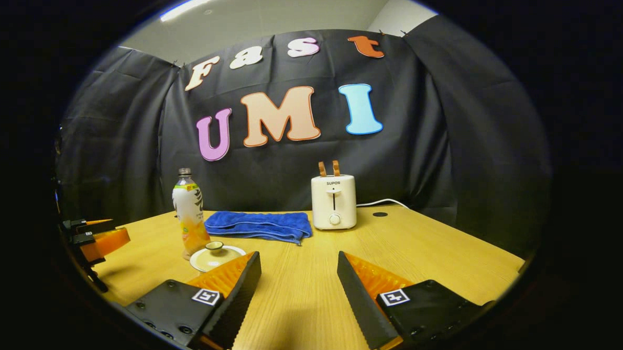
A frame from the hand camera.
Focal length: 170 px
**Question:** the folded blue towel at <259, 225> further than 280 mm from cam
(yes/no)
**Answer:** Yes

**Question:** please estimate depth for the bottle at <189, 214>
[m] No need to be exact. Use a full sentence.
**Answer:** Along the camera's viewing axis, the bottle at <189, 214> is 0.26 m out.

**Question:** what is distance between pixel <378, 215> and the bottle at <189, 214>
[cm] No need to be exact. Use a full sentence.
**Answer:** The straight-line distance between pixel <378, 215> and the bottle at <189, 214> is 57 cm.

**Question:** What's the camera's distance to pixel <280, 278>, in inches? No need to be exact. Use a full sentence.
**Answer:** In camera coordinates, pixel <280, 278> has a depth of 9 in.

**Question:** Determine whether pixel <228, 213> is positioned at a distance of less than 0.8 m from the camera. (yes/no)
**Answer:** Yes

